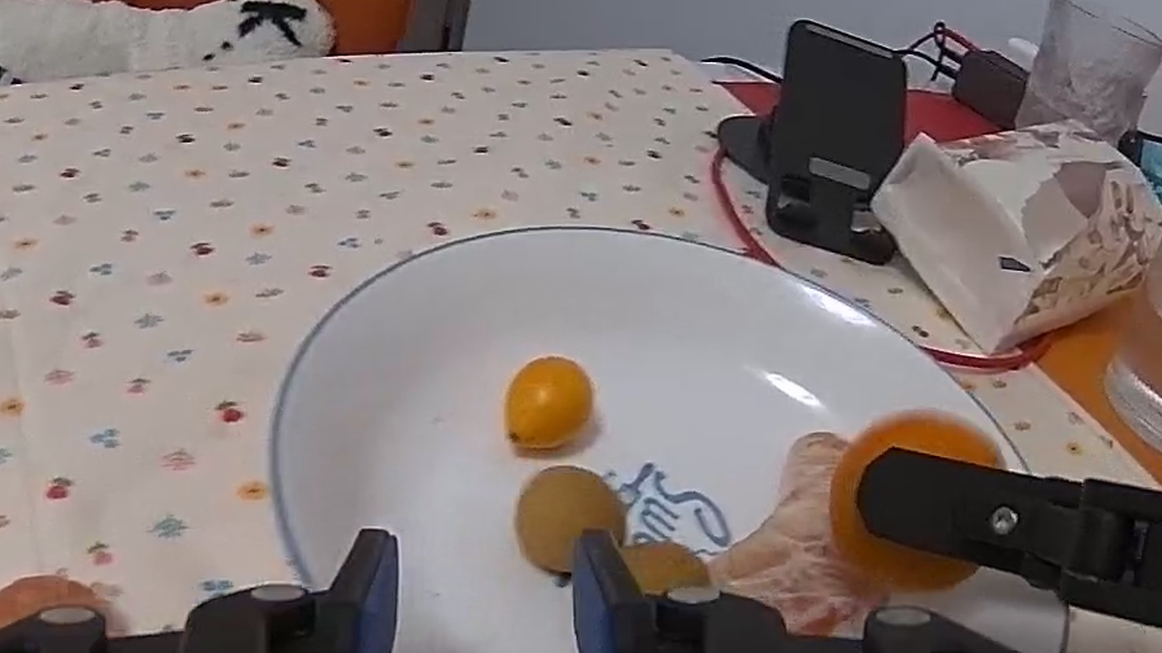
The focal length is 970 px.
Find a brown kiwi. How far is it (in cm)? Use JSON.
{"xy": [566, 502], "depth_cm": 22.5}
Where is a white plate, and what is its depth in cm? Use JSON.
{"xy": [710, 355], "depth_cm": 30.1}
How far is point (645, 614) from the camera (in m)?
0.112
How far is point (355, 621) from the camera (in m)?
0.112
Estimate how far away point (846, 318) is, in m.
0.295
